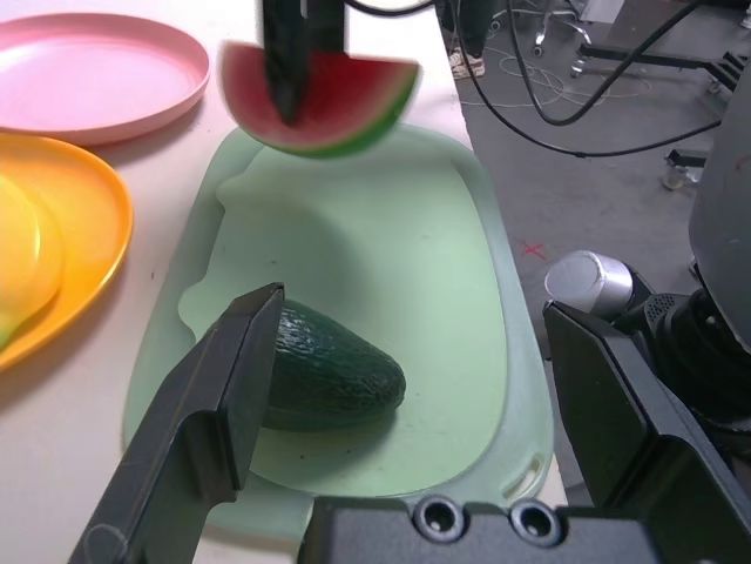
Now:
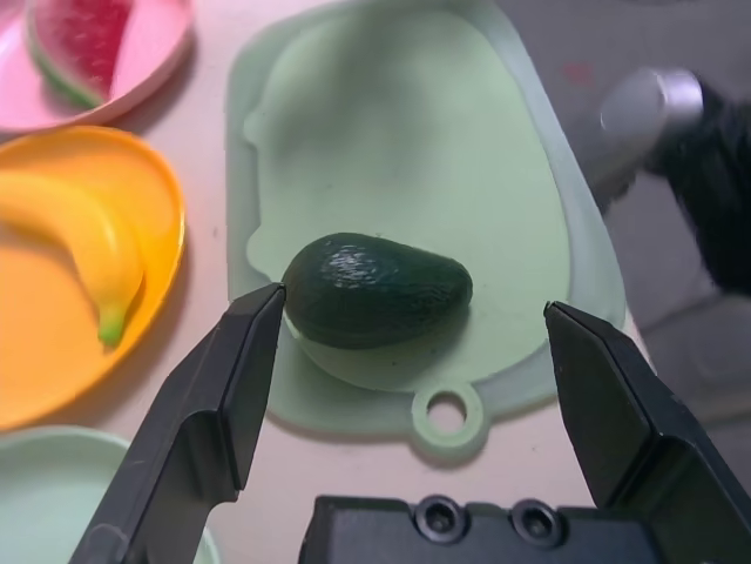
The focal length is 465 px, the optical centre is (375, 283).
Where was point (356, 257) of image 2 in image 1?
[294, 323]
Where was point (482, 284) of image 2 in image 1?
[415, 392]
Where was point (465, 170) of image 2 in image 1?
[421, 283]
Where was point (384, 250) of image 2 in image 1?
[325, 325]
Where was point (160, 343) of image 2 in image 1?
[41, 372]
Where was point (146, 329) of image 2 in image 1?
[32, 349]
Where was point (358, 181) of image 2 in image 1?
[316, 265]
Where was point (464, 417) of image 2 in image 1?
hidden
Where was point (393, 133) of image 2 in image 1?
[361, 233]
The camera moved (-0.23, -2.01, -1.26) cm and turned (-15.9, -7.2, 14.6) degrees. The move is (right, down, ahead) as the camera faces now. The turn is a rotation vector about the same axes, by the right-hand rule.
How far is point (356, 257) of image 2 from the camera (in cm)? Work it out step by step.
Match in image 1: (294, 323)
Lens distortion: small
Without the rotation = (294, 323) rotated by (15.9, 7.2, -14.6) degrees = (349, 206)
Shift in y = 206 - 257 = -51 px
Pixels from centre = 206 - 283 = -77 px
Depth = (focal length * move down - pixels from centre * move ahead) / shift = (465 * (-2.01) - (-77) * (-1.26)) / (-51) = (-934.65 - 97.02) / (-51) = -1031.67 / (-51) = 20.2 cm
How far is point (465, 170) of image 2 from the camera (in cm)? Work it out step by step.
Match in image 1: (421, 283)
Lens distortion: small
Without the rotation = (421, 283) rotated by (15.9, 7.2, -14.6) degrees = (465, 130)
Shift in y = 130 - 170 = -40 px
Pixels from centre = 130 - 283 = -153 px
Depth = (focal length * move down - pixels from centre * move ahead) / shift = (465 * (-2.01) - (-153) * (-1.26)) / (-40) = (-934.65 - 192.78) / (-40) = -1127.43 / (-40) = 28.2 cm
